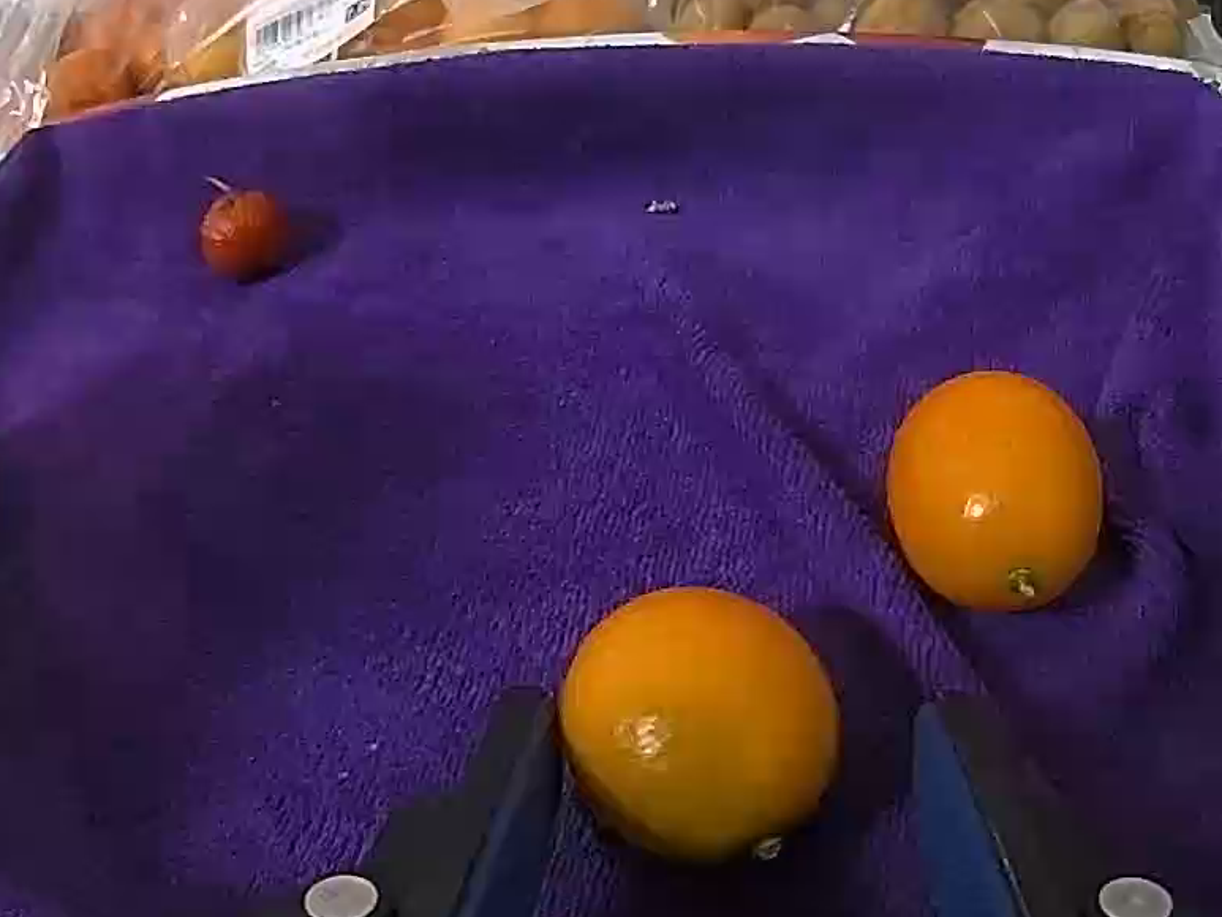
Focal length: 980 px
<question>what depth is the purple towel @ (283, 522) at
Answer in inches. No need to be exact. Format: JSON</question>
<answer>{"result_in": 6}</answer>
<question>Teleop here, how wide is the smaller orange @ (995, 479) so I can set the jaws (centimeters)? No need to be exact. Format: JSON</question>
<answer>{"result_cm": 3}</answer>
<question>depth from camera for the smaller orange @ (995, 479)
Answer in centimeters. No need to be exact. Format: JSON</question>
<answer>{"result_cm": 13}</answer>
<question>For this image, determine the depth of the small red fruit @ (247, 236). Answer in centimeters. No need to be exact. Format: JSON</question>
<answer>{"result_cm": 21}</answer>
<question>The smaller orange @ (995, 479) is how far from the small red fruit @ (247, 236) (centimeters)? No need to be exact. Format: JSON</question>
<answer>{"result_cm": 18}</answer>
